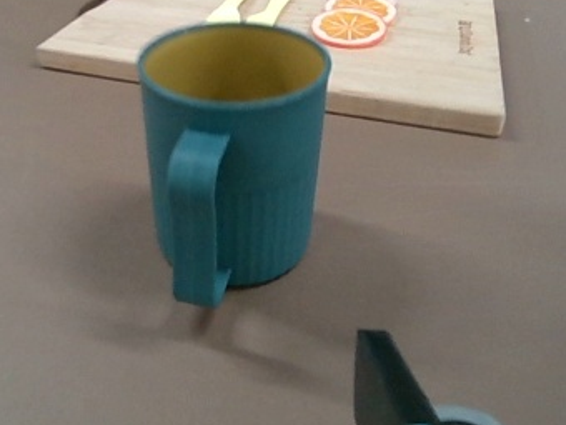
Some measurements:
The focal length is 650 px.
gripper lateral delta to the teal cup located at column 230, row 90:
2.2 centimeters right
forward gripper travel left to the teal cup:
15.6 centimeters
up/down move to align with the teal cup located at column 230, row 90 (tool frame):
6.4 centimeters up
